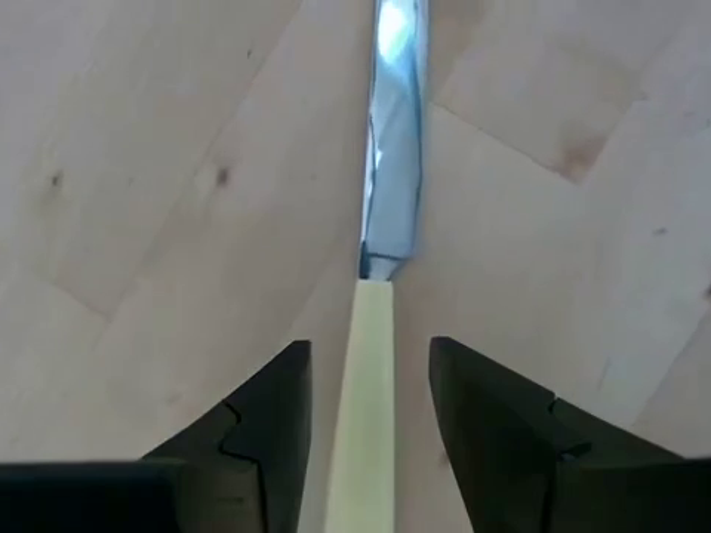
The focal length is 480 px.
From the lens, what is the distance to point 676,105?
13.7 cm

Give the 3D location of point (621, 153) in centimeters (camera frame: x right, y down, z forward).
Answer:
(7.3, -3.1, 13.6)

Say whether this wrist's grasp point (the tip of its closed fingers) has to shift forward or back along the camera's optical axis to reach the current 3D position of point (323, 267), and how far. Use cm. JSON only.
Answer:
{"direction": "forward", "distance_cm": 2.6}

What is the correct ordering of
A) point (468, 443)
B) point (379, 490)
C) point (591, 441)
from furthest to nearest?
point (379, 490), point (468, 443), point (591, 441)

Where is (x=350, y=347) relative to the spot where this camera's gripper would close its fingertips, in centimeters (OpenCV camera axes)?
(-0.4, 0.2, 2.2)

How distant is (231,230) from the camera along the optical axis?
0.446 ft

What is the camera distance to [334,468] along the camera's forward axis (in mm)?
133

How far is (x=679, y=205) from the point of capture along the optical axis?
0.447ft

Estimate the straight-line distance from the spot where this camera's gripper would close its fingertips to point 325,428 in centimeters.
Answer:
3.7

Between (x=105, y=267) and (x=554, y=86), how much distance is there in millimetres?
138

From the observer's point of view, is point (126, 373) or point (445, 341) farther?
point (126, 373)

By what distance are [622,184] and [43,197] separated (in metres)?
0.166

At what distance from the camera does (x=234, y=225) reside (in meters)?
0.136

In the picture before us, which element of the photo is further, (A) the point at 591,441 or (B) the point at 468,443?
(B) the point at 468,443

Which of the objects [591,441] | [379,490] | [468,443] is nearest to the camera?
[591,441]

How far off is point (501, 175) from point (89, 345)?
0.128m

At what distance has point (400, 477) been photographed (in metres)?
0.134

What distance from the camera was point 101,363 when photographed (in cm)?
13.5

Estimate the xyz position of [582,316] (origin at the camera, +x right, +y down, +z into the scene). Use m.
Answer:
(0.062, 0.014, 0.135)

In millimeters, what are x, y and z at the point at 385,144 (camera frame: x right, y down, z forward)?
(8, -34, 134)

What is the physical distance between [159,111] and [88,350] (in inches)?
2.88

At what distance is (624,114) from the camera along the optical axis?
5.38 inches

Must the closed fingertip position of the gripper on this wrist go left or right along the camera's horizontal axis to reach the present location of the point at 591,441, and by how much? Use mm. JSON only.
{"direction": "right", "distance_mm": 28}

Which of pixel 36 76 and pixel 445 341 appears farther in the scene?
pixel 36 76

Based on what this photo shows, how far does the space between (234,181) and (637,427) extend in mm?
131

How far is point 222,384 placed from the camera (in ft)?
0.442

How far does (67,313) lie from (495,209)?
0.127 metres
